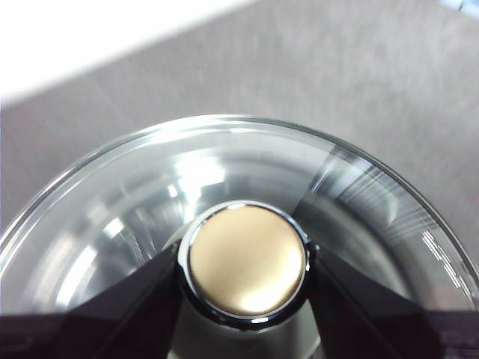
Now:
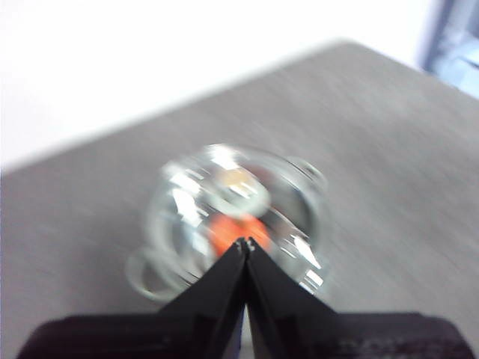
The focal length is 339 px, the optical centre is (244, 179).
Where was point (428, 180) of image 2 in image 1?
out of view
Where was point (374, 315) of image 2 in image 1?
on the gripper
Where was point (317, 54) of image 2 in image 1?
out of view
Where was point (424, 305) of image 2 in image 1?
out of view
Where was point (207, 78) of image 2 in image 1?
[157, 19]
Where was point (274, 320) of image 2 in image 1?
on the gripper
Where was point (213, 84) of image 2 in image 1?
[167, 29]
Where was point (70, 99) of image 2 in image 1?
out of view
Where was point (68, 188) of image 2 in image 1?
out of view
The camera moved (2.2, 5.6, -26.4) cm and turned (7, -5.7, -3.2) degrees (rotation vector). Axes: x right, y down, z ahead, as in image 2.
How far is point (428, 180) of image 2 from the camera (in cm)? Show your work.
Match in image 1: out of view, so can't triangulate
Depth ≈ 68.5 cm
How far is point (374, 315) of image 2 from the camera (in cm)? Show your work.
Match in image 1: it moves with the camera, so can't triangulate
Depth ≈ 5.7 cm
